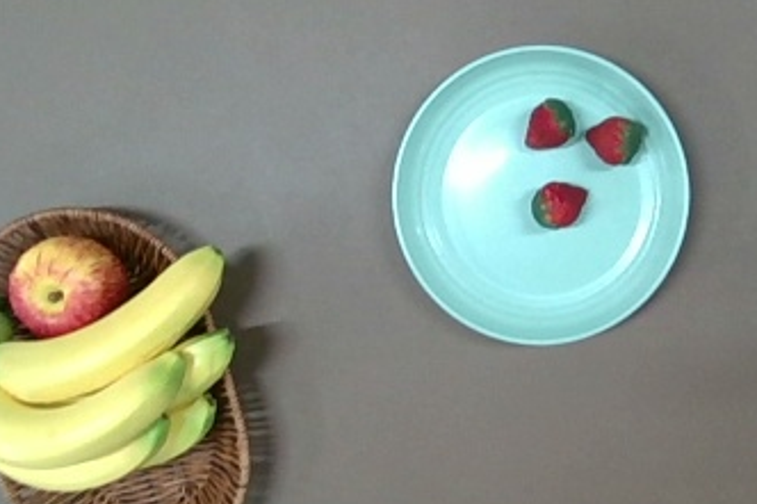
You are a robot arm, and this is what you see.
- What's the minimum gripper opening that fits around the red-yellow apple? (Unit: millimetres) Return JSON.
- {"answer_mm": 77}
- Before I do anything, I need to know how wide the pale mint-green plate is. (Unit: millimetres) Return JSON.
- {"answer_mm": 200}
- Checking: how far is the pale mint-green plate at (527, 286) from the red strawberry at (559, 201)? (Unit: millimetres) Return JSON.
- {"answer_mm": 69}
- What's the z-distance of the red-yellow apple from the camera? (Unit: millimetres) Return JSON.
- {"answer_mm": 593}
